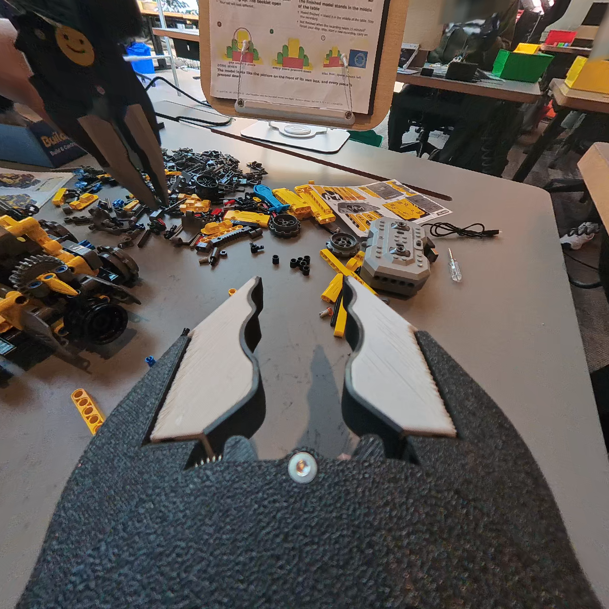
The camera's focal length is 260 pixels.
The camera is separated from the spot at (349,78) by 44.3 centimeters.
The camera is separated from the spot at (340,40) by 43.0 centimeters.
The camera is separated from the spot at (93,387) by 18.1 centimeters.
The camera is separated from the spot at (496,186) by 47.4 centimeters.
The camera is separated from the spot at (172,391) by 7.2 centimeters.
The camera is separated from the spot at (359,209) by 37.0 centimeters.
